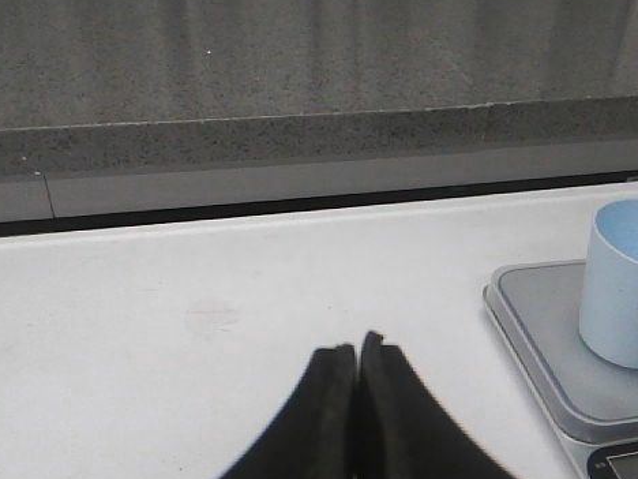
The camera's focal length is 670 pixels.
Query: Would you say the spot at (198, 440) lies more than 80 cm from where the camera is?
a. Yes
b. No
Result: b
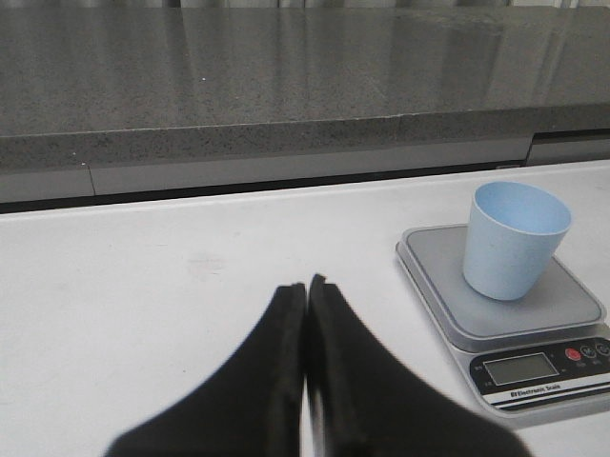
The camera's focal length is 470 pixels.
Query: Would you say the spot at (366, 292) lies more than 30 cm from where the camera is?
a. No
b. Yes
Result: b
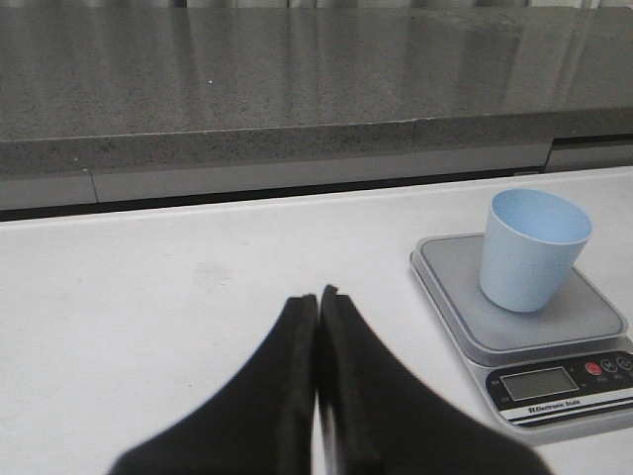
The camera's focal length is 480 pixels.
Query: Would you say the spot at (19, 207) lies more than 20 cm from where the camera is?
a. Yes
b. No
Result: a
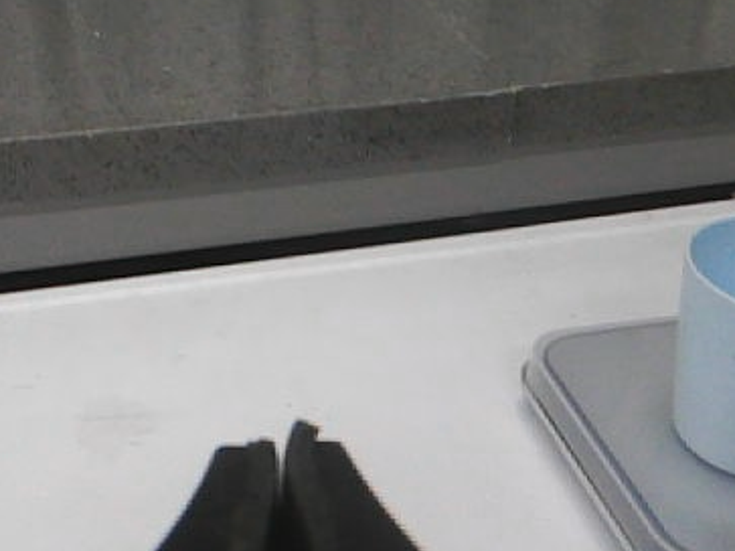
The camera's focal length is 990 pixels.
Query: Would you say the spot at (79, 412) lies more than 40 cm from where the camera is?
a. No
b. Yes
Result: b
